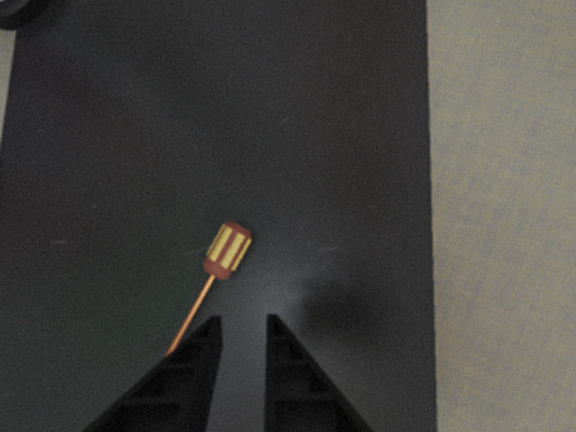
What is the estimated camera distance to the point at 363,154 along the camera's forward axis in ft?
0.976

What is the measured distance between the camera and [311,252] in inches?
11.52

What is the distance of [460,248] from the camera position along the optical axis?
281 millimetres

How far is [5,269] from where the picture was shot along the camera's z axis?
0.329m

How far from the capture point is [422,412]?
0.267m

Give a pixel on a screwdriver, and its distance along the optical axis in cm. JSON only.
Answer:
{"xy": [218, 264], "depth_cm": 27.9}

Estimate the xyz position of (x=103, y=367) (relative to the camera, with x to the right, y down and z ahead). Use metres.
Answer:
(-0.146, 0.120, 0.303)

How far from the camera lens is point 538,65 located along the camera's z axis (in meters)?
0.292

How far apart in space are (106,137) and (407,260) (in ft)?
0.869

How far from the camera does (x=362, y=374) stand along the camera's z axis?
10.85 inches

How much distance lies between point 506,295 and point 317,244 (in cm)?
12.8

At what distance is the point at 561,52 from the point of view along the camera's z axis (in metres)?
0.290

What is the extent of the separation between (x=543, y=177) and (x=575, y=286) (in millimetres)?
73

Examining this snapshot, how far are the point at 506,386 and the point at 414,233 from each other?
0.111 m

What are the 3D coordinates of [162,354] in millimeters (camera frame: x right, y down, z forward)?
(-97, 106, 298)
